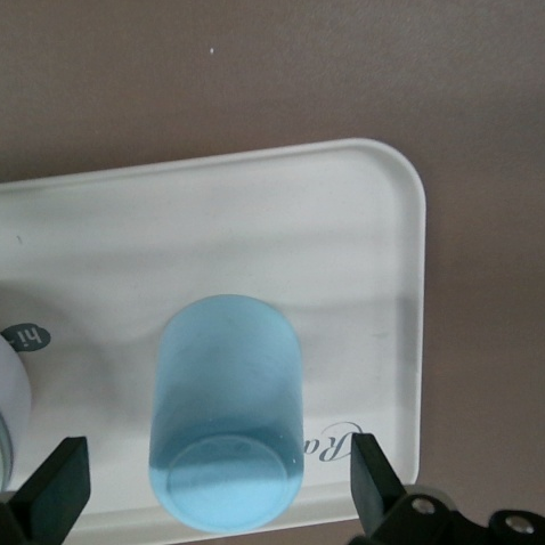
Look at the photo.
[request] Fingertips to the white tray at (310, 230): how far?
[a] 10.3 cm [b] 5.5 cm [c] 2.9 cm [d] 1.5 cm
[reply] a
[request] How far across, left or right, is the light blue cup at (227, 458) from the jaws?
[reply] 0.3 cm right
